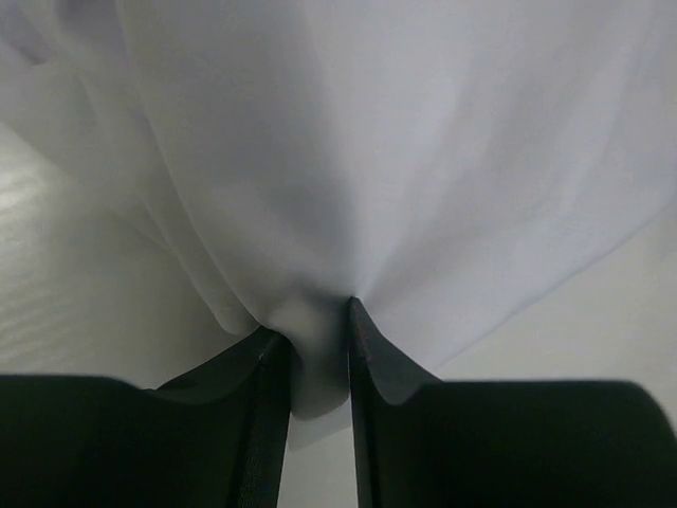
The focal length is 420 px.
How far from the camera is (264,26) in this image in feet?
0.381

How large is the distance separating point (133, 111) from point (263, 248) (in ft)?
0.168

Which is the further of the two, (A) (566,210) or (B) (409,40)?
(A) (566,210)

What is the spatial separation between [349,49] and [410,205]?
5.9 cm

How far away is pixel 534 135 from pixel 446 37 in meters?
0.064

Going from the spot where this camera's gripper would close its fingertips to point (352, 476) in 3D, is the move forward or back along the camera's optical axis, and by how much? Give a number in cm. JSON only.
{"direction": "forward", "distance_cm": 3.7}

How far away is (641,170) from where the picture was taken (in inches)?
9.26

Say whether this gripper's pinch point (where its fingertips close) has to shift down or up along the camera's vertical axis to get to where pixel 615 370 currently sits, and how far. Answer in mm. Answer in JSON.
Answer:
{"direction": "down", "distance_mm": 62}

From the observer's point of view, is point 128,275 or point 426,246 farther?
point 426,246

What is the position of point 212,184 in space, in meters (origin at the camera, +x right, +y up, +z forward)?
(-0.037, 0.022, 0.122)

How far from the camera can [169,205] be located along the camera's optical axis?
120 mm

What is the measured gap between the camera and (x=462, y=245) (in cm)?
17.6

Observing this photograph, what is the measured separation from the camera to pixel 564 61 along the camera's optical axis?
18.4 centimetres

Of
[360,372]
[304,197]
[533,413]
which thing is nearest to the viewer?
[533,413]

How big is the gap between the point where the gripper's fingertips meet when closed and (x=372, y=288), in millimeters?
20

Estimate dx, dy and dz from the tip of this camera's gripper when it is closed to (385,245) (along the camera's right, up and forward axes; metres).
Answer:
(0.023, 0.021, 0.005)

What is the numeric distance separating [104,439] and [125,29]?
0.348 ft

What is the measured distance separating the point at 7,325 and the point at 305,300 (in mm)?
80

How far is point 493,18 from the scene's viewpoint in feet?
0.526

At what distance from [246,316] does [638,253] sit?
0.834 ft

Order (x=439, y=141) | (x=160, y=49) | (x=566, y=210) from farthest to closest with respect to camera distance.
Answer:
(x=566, y=210)
(x=439, y=141)
(x=160, y=49)

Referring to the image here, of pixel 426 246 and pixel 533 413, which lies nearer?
pixel 533 413

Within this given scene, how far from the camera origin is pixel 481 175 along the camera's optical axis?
0.174m

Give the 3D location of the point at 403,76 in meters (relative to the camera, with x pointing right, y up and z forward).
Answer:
(0.023, 0.064, 0.145)

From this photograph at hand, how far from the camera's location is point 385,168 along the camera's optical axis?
0.149 meters

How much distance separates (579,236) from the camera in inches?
8.53

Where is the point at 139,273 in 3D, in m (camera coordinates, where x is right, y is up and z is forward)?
(-0.059, -0.005, 0.122)
